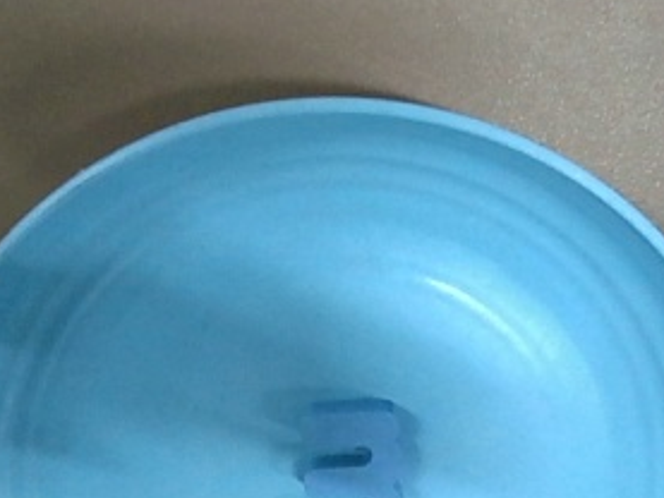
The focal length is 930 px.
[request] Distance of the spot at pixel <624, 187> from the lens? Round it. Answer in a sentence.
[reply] The spot at pixel <624, 187> is at a depth of 22 centimetres.
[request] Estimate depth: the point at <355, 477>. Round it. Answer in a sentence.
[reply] In this image, the depth of the point at <355, 477> is roughly 22 centimetres.
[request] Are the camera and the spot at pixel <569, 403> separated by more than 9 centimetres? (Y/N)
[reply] Y.
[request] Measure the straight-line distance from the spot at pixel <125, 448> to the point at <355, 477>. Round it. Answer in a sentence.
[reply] distance from the spot at pixel <125, 448> to the point at <355, 477> is roughly 6 centimetres
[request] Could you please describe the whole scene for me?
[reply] A round, light blue dish with a raised rim rests on a brownish surface. Near the bottom of the view, a small darker blue object with a dark slot-like mark sits inside it, partly cut off by the edge of the photo.
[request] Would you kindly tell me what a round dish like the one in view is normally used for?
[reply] It is normally used for holding or serving food.
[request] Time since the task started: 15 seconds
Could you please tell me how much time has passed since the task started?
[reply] 15 seconds
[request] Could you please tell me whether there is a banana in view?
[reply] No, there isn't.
